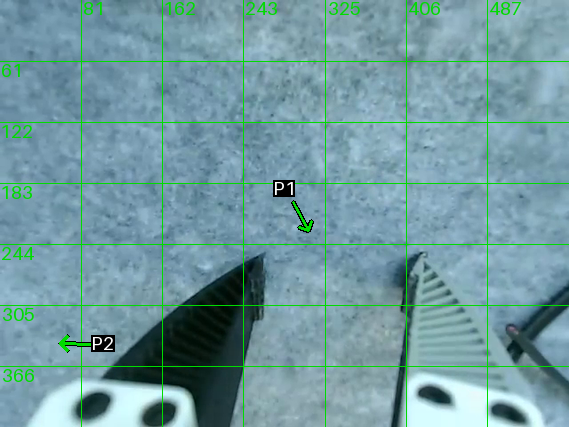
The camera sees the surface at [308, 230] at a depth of 0.133 m.
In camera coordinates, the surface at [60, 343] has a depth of 0.148 m.
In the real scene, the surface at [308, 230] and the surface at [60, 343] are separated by 0.101 m, point to point.
